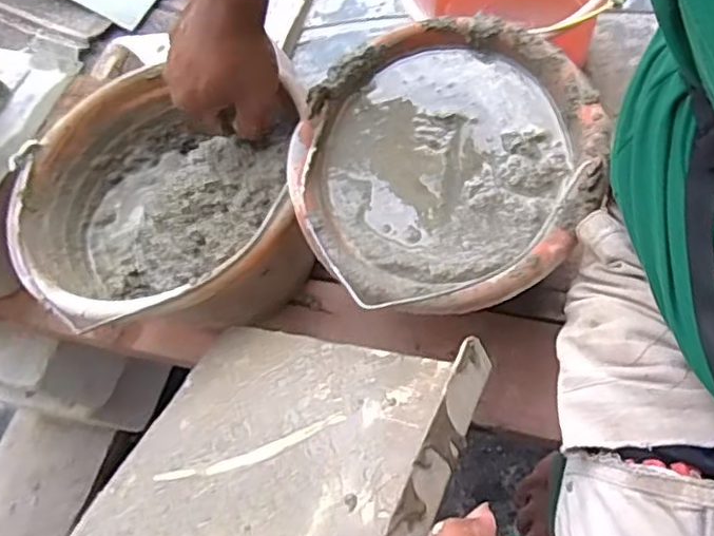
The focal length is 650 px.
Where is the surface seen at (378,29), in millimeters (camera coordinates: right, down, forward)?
(40, -423, 1110)

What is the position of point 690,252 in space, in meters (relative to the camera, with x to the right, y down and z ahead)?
(0.167, -0.007, 0.307)

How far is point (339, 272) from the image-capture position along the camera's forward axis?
18.41 inches

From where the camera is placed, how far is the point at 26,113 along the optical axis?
636 mm

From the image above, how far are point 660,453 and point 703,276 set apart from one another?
0.334ft

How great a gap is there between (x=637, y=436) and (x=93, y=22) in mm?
1796

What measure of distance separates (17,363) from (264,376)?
0.42 m

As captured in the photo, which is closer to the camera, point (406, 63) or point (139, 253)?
point (406, 63)

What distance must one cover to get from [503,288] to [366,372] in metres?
0.11

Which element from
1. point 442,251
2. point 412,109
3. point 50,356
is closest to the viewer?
point 442,251

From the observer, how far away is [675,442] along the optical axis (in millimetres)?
343

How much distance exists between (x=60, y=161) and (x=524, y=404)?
1.490ft

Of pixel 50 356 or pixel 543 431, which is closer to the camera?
pixel 543 431

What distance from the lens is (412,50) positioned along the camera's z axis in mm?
556

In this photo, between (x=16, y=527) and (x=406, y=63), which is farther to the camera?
(x=16, y=527)

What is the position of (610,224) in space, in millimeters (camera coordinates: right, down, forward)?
(169, -29, 413)

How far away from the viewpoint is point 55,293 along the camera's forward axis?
20.83 inches

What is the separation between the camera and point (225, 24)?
478mm

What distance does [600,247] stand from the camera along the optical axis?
0.41 m

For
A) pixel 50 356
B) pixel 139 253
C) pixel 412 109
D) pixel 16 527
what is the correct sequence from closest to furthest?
pixel 412 109
pixel 139 253
pixel 50 356
pixel 16 527

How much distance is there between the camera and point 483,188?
0.50 metres

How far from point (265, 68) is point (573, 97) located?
0.798 ft

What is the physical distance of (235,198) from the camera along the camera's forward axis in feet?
1.80
